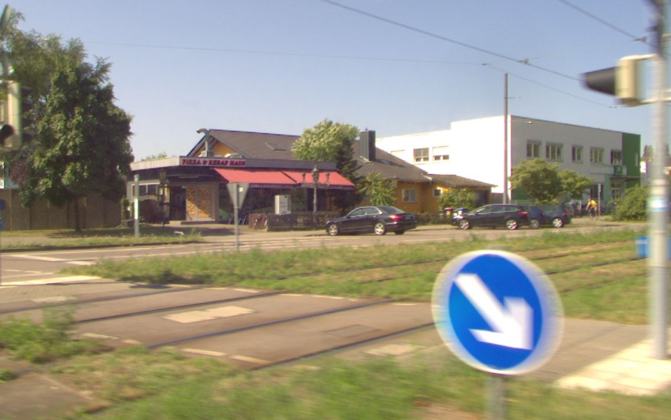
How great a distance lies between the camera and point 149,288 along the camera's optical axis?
9965 mm

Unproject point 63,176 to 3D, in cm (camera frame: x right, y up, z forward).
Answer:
(-1279, 152, 2576)

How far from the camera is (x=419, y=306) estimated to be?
8825 mm

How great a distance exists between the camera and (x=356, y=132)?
42721 mm

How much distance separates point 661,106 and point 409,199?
4683cm

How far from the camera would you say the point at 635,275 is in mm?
13412

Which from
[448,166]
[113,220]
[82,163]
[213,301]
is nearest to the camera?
[213,301]

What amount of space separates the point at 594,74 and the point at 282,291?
5.89 meters

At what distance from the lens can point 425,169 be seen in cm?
6487

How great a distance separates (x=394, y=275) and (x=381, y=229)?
52.7 feet

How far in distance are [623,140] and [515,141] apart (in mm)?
23469

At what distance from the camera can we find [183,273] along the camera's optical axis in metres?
11.5

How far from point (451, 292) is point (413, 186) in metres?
43.1

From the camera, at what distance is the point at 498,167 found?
193ft

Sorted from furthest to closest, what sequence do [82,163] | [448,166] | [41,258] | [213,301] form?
1. [448,166]
2. [82,163]
3. [41,258]
4. [213,301]

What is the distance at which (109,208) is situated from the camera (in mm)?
32352

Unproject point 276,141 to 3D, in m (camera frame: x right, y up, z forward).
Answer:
(-5.22, 5.76, 50.72)

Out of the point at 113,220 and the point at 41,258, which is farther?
the point at 113,220

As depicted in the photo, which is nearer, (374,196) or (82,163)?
(82,163)

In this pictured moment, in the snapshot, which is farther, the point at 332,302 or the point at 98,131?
the point at 98,131

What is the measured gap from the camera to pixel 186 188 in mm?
42751

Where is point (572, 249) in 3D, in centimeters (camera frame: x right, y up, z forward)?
(765, -124, 2063)

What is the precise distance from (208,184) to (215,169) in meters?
1.78
